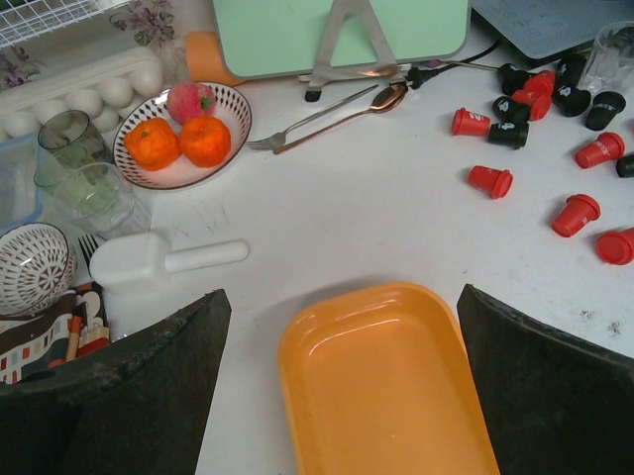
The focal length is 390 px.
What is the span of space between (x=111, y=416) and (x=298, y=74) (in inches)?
22.59

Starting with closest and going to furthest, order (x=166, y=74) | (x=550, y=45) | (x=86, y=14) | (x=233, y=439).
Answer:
(x=233, y=439) < (x=86, y=14) < (x=550, y=45) < (x=166, y=74)

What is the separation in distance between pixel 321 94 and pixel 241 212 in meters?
0.232

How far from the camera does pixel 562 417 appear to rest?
0.079 m

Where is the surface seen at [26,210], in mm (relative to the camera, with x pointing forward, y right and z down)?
(550, -418, -42)

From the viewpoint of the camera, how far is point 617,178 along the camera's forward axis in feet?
1.504

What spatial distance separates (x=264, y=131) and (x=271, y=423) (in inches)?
15.59

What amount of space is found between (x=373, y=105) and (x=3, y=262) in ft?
1.720

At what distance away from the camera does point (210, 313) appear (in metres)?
0.124

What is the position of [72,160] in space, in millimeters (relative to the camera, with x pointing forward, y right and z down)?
(517, -330, -106)

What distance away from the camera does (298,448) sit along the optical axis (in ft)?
1.007

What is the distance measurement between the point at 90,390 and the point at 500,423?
0.327ft

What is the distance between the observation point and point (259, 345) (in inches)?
16.62

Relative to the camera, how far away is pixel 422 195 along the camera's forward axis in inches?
19.09

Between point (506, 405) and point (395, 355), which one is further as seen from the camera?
point (395, 355)

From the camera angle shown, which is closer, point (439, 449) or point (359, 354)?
point (439, 449)

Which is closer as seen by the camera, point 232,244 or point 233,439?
point 233,439

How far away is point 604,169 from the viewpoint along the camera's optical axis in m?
0.466

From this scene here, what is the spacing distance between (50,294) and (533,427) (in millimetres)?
481

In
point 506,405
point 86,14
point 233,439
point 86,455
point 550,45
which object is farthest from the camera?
point 550,45

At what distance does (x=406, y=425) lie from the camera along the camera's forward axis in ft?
1.187

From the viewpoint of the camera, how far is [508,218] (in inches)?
17.84

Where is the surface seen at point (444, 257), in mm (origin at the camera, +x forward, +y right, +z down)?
(441, 144, 21)
